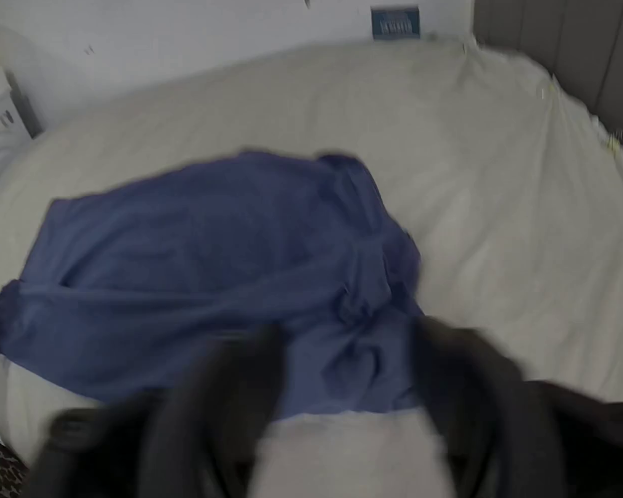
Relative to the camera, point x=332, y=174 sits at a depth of thirteen inches.
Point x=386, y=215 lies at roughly eleven inches from the camera.
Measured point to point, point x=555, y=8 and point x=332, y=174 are twenty-four inches apart.
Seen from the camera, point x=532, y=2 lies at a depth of thirteen inches.
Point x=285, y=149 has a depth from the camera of sixteen inches.
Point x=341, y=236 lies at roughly eleven inches from the camera.
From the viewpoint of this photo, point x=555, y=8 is eleven inches away.
